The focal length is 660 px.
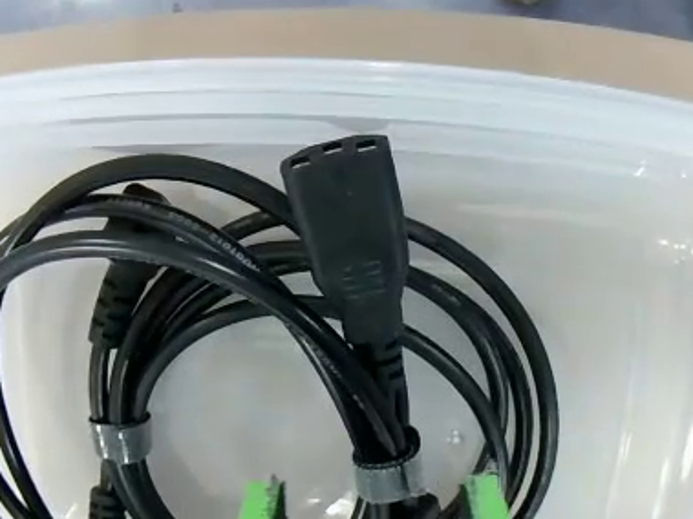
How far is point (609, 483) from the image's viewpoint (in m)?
0.228

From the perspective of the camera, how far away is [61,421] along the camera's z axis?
0.242 meters

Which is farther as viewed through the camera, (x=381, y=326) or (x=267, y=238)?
(x=267, y=238)

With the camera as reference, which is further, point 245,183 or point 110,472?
point 110,472

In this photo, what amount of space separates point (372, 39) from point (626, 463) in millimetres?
181

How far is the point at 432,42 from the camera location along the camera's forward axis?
221 millimetres

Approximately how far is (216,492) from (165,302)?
0.269 feet

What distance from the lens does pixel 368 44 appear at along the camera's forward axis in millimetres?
222

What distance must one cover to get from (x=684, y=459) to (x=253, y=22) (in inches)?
8.81

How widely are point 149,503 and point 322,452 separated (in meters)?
0.066

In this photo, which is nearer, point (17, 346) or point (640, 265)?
point (640, 265)

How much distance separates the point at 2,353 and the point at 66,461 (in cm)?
5.1

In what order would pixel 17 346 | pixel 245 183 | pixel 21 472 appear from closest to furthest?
pixel 245 183 → pixel 21 472 → pixel 17 346

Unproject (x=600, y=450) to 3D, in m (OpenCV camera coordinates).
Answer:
(0.095, 0.070, 0.227)

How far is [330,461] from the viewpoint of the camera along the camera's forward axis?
0.235m

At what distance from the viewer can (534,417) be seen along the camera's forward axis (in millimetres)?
215

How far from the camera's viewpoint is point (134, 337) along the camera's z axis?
0.208 meters

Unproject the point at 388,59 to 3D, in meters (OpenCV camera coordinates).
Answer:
(0.014, -0.069, 0.221)

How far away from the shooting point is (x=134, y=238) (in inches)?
6.06

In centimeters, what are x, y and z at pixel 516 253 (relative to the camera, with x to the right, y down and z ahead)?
(5.7, -0.3, 21.8)

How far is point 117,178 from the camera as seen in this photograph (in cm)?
17.0

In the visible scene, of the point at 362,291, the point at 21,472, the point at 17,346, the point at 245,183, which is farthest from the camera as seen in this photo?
the point at 17,346

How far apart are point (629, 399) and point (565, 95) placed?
0.151 meters
